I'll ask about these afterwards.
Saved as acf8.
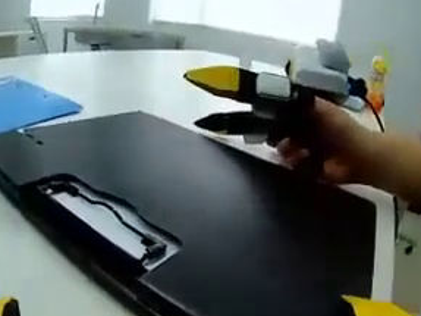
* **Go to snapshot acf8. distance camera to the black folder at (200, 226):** 19 centimeters
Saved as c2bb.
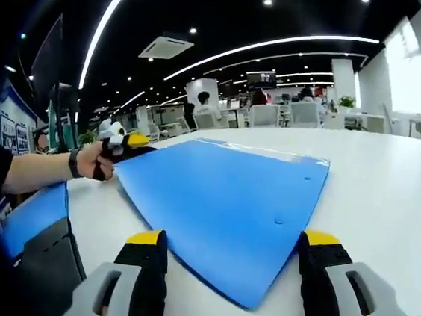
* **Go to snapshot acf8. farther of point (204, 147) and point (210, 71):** point (204, 147)
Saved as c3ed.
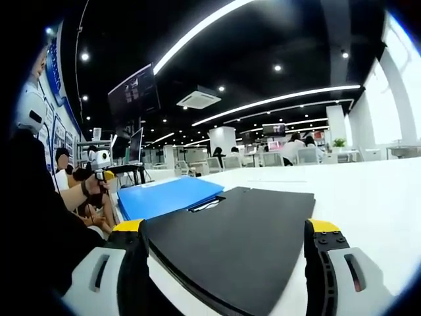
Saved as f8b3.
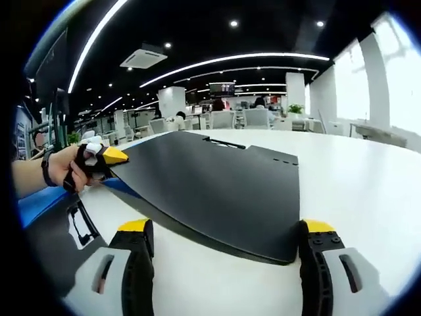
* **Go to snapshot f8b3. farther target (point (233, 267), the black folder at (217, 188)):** the black folder at (217, 188)
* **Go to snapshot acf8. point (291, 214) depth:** 23 centimeters
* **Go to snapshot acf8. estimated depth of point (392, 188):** 30 centimeters
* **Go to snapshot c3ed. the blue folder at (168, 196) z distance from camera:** 38 centimeters
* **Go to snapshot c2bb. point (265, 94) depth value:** 234 centimeters
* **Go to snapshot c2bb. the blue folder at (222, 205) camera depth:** 14 centimeters
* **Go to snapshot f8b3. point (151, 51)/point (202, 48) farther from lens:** point (202, 48)
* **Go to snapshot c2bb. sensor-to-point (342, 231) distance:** 9 centimeters
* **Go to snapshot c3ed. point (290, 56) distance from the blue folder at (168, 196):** 334 centimeters
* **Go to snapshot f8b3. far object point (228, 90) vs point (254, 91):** point (254, 91)
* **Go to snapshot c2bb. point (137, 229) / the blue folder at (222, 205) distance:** 11 centimeters
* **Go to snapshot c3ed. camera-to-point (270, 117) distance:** 562 centimeters
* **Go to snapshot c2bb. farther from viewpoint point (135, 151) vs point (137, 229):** point (135, 151)
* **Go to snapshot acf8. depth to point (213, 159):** 30 centimeters
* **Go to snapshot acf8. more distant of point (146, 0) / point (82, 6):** point (82, 6)
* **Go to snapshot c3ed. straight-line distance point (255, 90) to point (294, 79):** 125 centimeters
